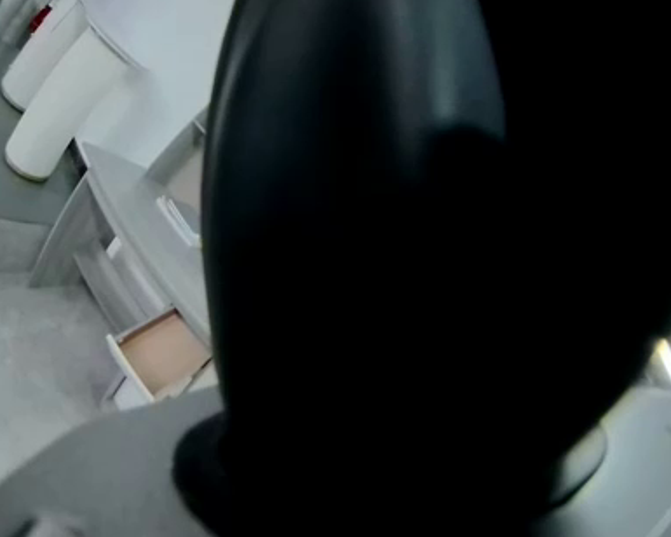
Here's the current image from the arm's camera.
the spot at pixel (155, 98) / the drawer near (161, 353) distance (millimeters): 1448
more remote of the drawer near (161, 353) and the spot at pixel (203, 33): spot at pixel (203, 33)
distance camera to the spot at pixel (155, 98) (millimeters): 1264
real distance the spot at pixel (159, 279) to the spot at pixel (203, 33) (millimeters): 1572
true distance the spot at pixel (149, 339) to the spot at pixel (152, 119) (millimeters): 1276
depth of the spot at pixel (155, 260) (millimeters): 862
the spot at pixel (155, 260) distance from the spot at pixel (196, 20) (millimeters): 1657
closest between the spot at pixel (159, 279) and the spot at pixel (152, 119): spot at pixel (159, 279)
